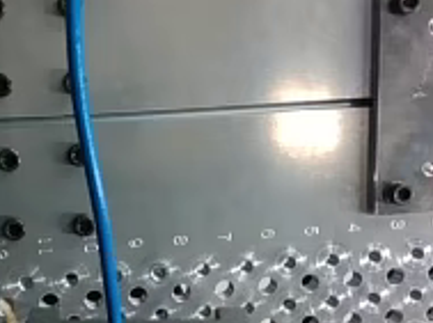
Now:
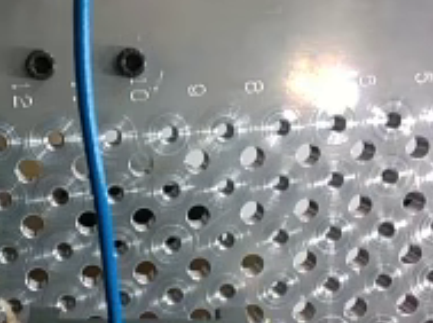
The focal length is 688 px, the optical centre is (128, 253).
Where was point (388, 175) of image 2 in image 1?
[288, 303]
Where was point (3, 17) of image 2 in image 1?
out of view
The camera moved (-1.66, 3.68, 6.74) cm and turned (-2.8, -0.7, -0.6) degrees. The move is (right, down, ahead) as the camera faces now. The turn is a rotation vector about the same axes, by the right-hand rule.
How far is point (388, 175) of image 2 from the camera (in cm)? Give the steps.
Match in image 1: (288, 303)
Lens distortion: small
Without the rotation = (288, 303) rotated by (2.8, 0.7, 0.6) degrees = (296, 271)
Disparity in y = 271 - 175 = 96 px
Pixels from centre = 271 - 253 = 18 px
Depth = (focal length * move down - pixels from centre * move ahead) / disparity = (688 * 3.68 - 18 * 6.74) / 96 = (2531.84 - 121.32) / 96 = 2410.52 / 96 = 25.1 cm
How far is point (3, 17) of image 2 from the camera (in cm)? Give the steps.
Match in image 1: out of view, so can't triangulate
Depth by eye ≈ 22.7 cm
